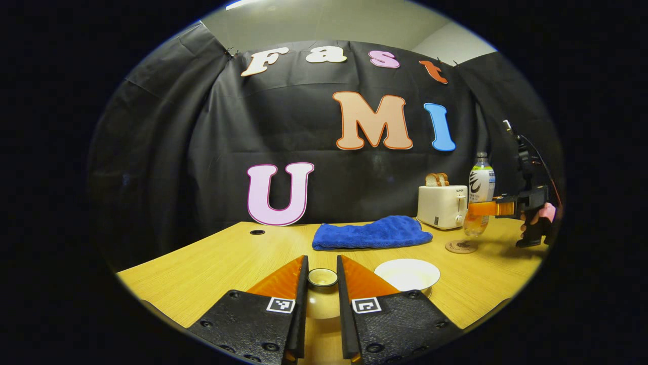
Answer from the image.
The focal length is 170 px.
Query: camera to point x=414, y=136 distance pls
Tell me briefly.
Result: Approximately 775 millimetres.
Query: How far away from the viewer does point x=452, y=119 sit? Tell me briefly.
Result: Somewhere near 756 millimetres.
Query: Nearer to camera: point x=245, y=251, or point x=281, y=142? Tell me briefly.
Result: Point x=245, y=251, I think.
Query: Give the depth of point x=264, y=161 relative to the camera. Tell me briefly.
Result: Around 858 millimetres.
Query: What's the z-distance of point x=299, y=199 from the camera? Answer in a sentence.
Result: Point x=299, y=199 sits about 770 millimetres away.
